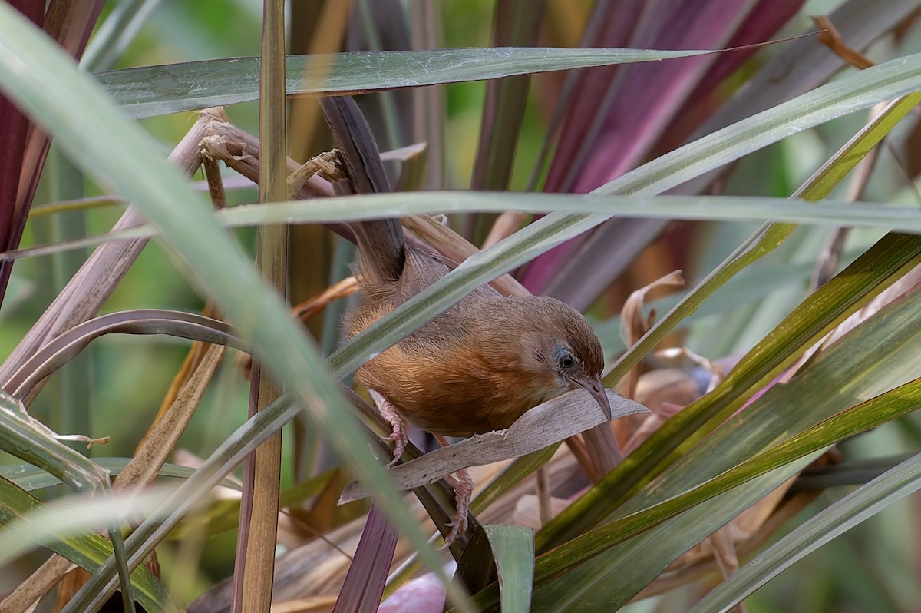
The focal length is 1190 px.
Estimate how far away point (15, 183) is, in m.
0.238
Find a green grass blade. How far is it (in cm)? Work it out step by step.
Location: (344, 74)
Edges: (100, 84), (717, 51)
Size in the image = sqrt((717 - 100)**2 + (84 - 51)**2) = 618 px
True size ~ 11.8 cm
Distance from the camera = focal length * true size / size in the image = 1190 * 11.8 / 618 = 22.7 cm
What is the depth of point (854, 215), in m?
0.190
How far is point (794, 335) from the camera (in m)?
0.245
